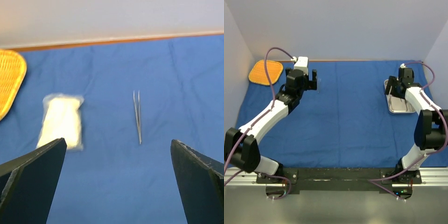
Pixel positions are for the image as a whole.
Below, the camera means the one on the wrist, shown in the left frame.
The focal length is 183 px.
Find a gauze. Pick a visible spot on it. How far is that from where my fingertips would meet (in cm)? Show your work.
Where the fingertips would meet: pixel (117, 143), depth ≈ 14.8 cm
Gauze: pixel (61, 122), depth ≈ 35.8 cm
Ahead = object depth - fingertip depth = 35.8 - 14.8 = 21.0 cm
Right of the fingertips ≈ -12.1 cm
Down from the fingertips ≈ -0.7 cm
Distance = √(ahead² + right² + down²) = √(21.0² + (-12.1)² + (-0.7)²) = 24.2 cm
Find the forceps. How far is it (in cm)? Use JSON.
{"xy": [137, 116], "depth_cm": 39.1}
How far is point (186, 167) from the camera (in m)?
0.110
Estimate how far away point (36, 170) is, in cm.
10.0
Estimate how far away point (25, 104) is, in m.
0.402
